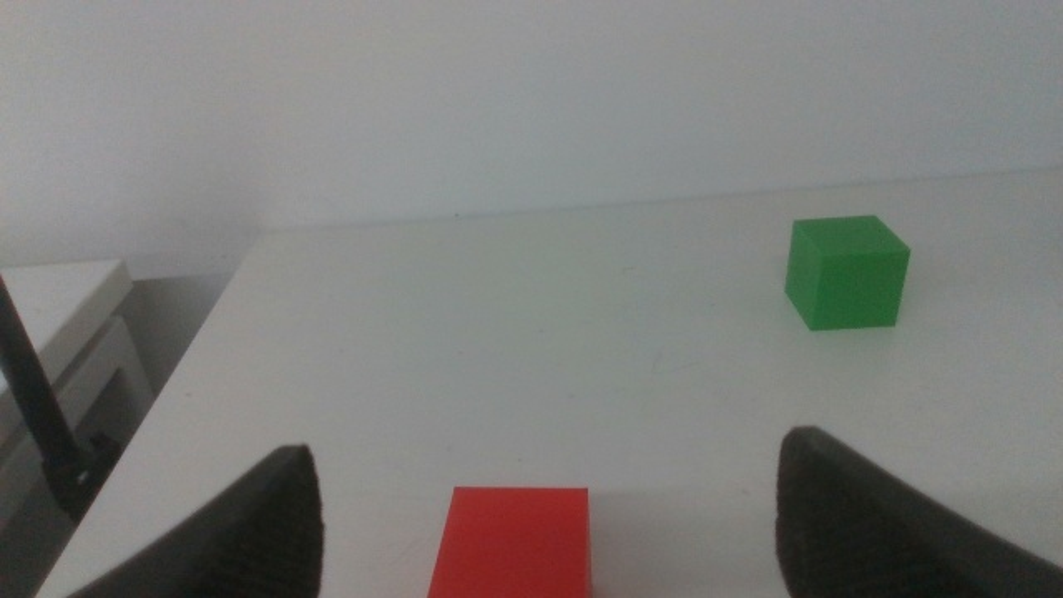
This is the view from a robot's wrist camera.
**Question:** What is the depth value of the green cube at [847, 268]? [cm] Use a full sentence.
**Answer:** The distance from the camera to the green cube at [847, 268] is 43.4 centimeters.

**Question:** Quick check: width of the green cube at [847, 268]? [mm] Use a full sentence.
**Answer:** The physical width of the green cube at [847, 268] comes out to 68 millimeters.

